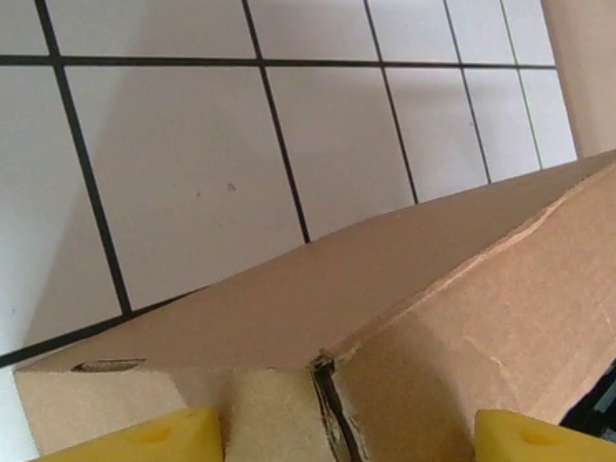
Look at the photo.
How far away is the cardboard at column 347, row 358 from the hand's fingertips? 24 millimetres.
